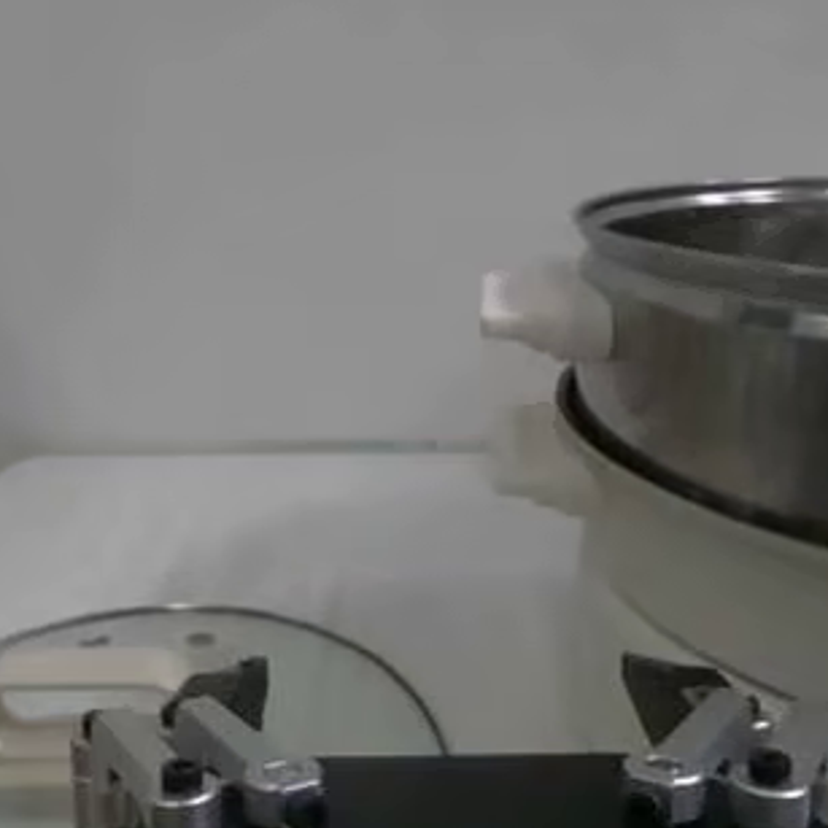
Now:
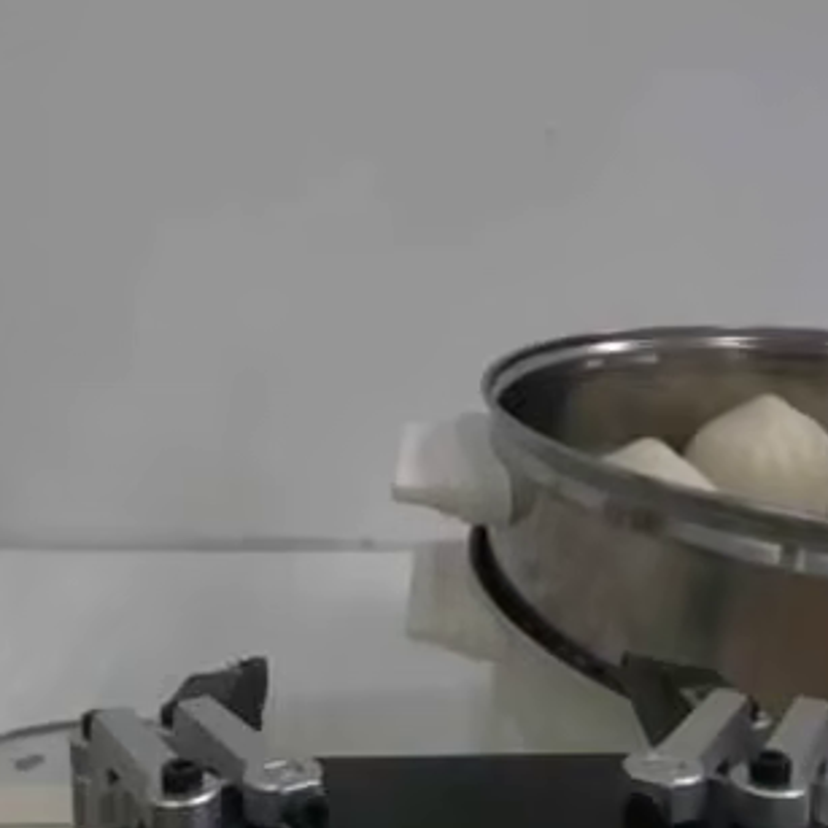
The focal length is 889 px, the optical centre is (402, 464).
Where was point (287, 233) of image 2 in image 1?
[341, 113]
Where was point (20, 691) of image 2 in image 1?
[82, 580]
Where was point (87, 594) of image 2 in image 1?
[145, 492]
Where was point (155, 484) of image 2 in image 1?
[209, 383]
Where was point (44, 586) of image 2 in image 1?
[101, 485]
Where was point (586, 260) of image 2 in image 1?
[659, 134]
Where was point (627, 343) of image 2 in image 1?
[715, 195]
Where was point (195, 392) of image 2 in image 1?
[249, 286]
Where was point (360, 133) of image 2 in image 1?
[417, 0]
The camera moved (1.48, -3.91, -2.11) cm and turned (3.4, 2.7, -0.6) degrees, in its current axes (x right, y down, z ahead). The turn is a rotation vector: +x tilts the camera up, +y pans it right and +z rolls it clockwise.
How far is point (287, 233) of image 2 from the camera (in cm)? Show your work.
Match in image 1: (341, 113)
Lens distortion: small
Corrected for the turn = (341, 113) rotated by (-3.4, -2.7, 0.6) degrees = (304, 171)
Disparity in y = 171 - 233 = -62 px
Pixels from centre = 171 - 464 = -293 px
Depth = (focal length × move down - pixels from centre × move ahead) / disparity = (889 × (-3.91) - (-293) × (-2.11)) / (-62) = (-3475.99 - 618.23) / (-62) = -4094.22 / (-62) = 66.0 cm
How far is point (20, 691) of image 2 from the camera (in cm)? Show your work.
Match in image 1: (82, 580)
Lens distortion: small
Corrected for the turn = (82, 580) rotated by (-3.4, -2.7, 0.6) degrees = (29, 633)
Disparity in y = 633 - 691 = -58 px
Pixels from centre = 633 - 464 = 169 px
Depth = (focal length × move down - pixels from centre × move ahead) / disparity = (889 × (-3.91) - 169 × (-2.11)) / (-58) = (-3475.99 - (-356.59)) / (-58) = -3119.4 / (-58) = 53.8 cm
